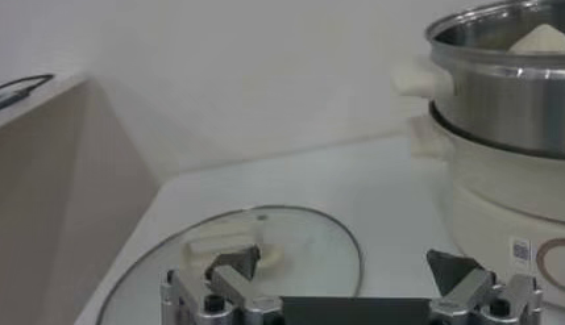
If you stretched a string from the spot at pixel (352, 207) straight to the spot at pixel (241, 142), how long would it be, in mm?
275mm
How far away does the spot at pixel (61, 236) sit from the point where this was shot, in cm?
88cm
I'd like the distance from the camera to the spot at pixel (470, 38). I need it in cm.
44cm
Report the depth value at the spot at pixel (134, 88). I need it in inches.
29in
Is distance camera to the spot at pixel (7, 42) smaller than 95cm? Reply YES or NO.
YES
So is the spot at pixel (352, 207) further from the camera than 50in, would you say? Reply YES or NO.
NO
